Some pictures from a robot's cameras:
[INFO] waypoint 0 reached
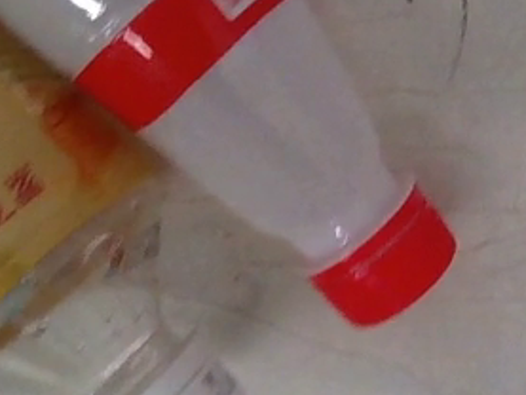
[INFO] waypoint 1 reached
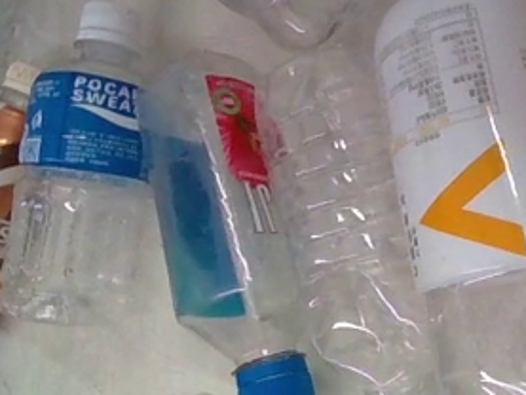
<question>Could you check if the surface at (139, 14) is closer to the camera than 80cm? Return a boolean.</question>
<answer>True</answer>
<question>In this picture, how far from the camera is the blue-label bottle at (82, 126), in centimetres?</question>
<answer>36cm.</answer>
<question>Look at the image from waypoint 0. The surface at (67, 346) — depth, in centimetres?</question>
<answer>19cm.</answer>
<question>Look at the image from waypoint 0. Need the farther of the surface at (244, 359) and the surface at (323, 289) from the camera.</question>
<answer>The surface at (244, 359).</answer>
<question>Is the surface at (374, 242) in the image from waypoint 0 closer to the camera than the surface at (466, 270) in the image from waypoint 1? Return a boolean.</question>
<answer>True</answer>
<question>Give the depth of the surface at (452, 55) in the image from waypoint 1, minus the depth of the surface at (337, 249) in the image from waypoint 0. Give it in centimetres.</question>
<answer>9cm.</answer>
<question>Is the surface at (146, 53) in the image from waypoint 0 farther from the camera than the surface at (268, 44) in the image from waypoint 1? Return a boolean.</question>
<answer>False</answer>
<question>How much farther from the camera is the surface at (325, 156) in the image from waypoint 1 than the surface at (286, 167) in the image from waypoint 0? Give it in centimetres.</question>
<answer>15cm.</answer>
